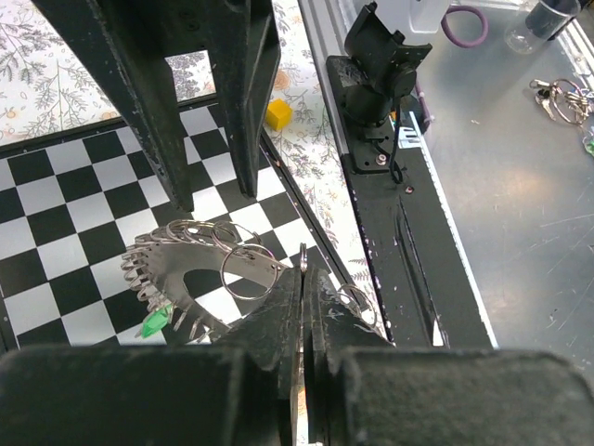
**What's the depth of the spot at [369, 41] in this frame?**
17.0 inches

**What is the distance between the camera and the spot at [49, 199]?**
15.8 inches

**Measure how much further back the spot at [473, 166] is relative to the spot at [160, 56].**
14.9 inches

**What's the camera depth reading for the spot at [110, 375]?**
1.3 inches

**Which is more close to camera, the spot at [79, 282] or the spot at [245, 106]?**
The spot at [245, 106]

